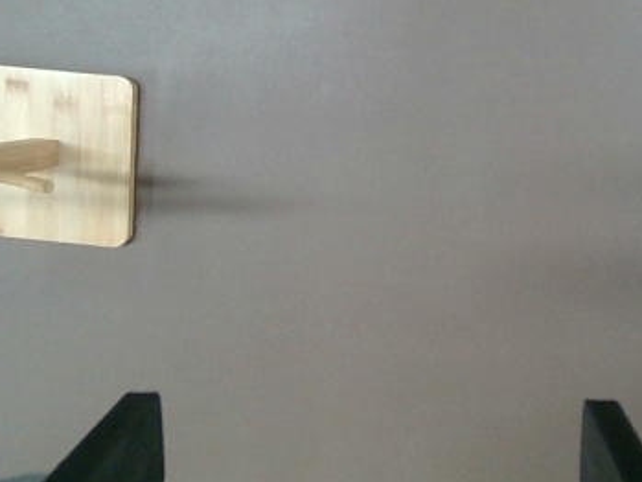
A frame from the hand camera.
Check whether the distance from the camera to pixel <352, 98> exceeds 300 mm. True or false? true
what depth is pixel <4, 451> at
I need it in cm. 77.0 cm from the camera.
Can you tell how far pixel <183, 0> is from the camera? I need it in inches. Roughly 25.4 in from the viewpoint.
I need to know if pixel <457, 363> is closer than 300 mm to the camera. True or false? false
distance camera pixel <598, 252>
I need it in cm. Somewhere near 63.3 cm.
